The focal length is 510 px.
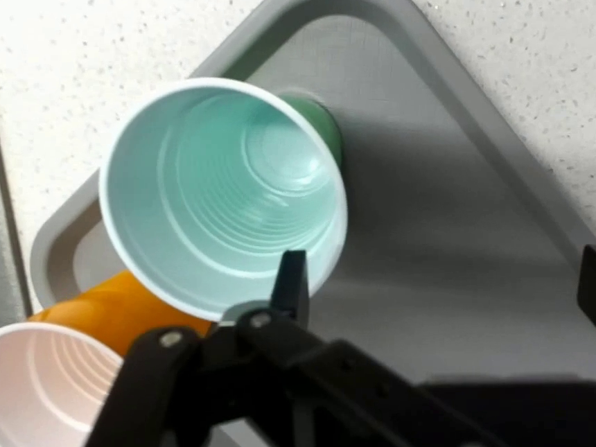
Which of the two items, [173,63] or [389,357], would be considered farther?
[389,357]

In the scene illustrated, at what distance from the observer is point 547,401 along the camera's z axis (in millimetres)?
85

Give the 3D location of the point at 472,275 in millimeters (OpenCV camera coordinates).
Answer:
(106, 32, 300)

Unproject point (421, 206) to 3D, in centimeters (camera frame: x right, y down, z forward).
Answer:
(7.2, -1.0, 29.2)

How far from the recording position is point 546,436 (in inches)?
3.09

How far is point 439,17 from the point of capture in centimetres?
25.7

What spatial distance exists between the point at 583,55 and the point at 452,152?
0.272 ft

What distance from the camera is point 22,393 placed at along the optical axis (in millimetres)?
267

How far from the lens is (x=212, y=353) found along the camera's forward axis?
11.2 cm

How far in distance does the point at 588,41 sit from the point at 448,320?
0.585 feet

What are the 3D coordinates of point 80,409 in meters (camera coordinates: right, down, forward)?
(-0.115, 0.098, 0.285)

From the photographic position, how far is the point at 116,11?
0.961 feet

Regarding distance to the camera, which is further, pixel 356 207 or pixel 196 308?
pixel 356 207

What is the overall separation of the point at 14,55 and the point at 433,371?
0.323 meters

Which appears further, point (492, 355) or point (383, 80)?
point (492, 355)

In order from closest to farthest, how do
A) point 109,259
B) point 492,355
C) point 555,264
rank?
point 555,264 → point 492,355 → point 109,259

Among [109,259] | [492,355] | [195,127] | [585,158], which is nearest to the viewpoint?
[195,127]

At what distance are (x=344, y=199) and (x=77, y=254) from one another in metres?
0.241

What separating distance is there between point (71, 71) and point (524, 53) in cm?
25.8

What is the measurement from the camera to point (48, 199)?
346 mm

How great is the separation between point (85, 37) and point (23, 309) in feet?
0.642

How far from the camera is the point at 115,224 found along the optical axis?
7.87 inches

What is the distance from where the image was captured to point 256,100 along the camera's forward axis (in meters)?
0.288
